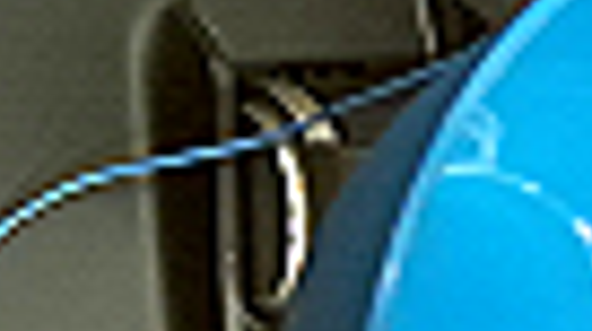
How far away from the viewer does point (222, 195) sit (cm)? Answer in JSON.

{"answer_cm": 40.5}

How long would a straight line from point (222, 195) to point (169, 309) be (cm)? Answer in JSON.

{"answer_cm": 6.9}

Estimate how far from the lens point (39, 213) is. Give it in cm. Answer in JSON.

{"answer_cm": 39.5}

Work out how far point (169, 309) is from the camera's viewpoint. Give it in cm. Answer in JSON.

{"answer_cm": 42.3}

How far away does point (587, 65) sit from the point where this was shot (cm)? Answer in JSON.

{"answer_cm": 17.1}

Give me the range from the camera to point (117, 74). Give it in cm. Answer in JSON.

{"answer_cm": 41.8}

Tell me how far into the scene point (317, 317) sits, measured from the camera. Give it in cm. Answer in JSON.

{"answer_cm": 13.1}

